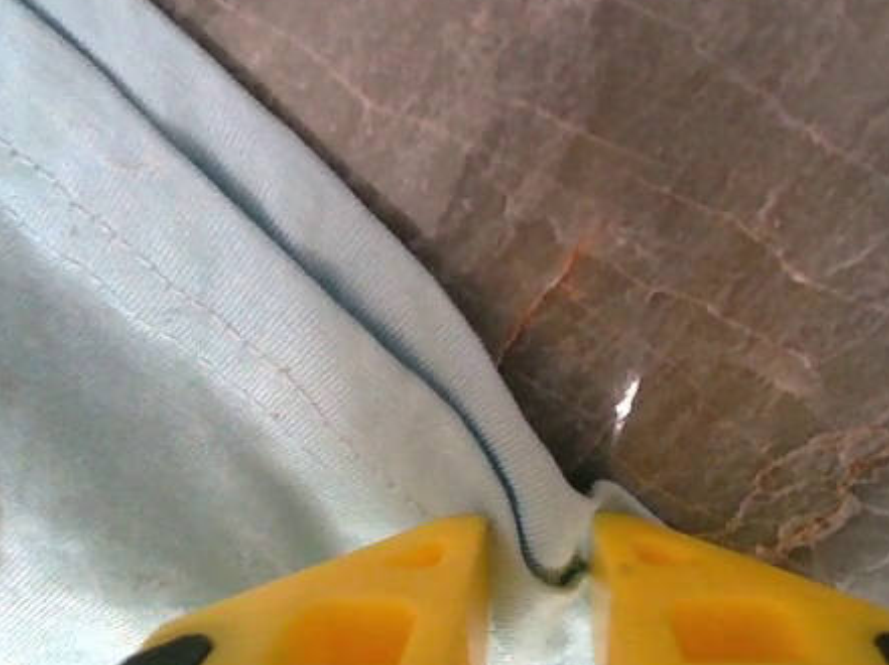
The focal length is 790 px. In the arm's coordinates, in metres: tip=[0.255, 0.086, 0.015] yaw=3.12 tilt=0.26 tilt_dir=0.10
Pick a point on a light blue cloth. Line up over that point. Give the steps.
Light blue cloth: pixel (178, 381)
Going straight down, the gripper lands at: (541, 549)
Gap right in the image ~ -0.038 m
Gap up in the image ~ 0.022 m
Image right, in the arm's axes = (cos(yaw), sin(yaw)) = (cos(3.12), sin(3.12)) = (-1.000, 0.022)
Image up, in the arm's axes = (-sin(yaw), cos(yaw)) = (-0.022, -1.000)
Move = gap right * image right + gap up * image up = -0.038 * (-1.000, 0.022) + 0.022 * (-0.022, -1.000) = (0.038, -0.023) m
New position = tip + move = (0.255, 0.086) + (0.038, -0.023) = (0.293, 0.063) m
Distance to move = sqrt(0.038**2 + (-0.023)**2) = 0.044 m
Lined up already (within 0.02 m)? 0.044 >= 0.02, so no
